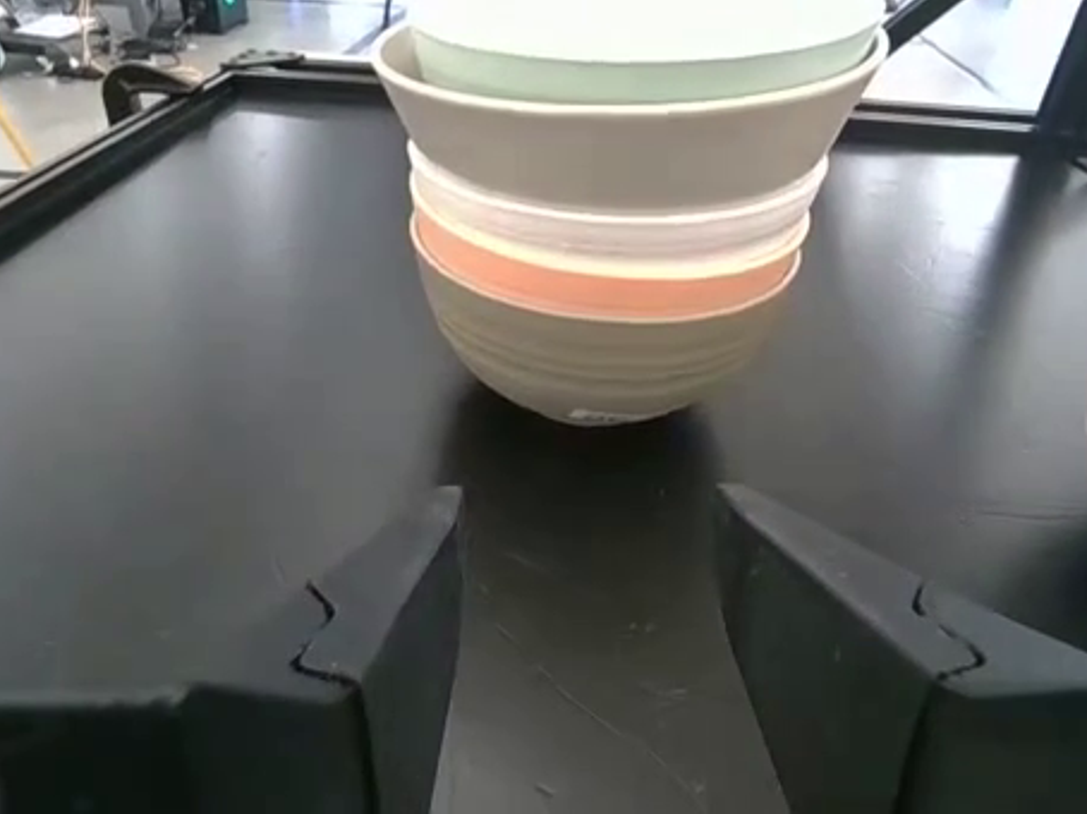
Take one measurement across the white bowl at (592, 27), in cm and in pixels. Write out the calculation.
Real span ≈ 13.0 cm
Opposite edges: (415, 28), (875, 28)
Apparent span = 875 - 415 = 460 px
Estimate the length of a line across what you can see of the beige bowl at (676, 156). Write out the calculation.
Real span ≈ 13.2 cm
Opposite edges: (400, 118), (843, 123)
Apparent span = √((843 - 400)² + (123 - 118)²) = 443 px
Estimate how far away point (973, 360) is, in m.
0.380
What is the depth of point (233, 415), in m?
0.327
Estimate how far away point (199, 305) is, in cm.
40.0
